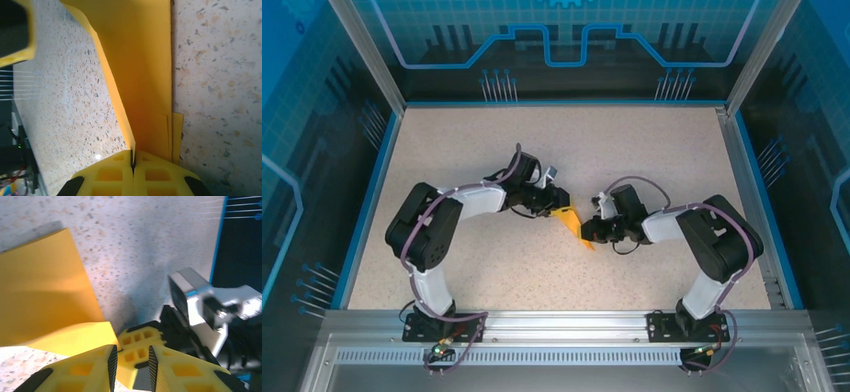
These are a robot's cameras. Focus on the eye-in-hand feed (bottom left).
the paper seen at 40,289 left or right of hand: Left.
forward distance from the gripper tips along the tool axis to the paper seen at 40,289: 1 in.
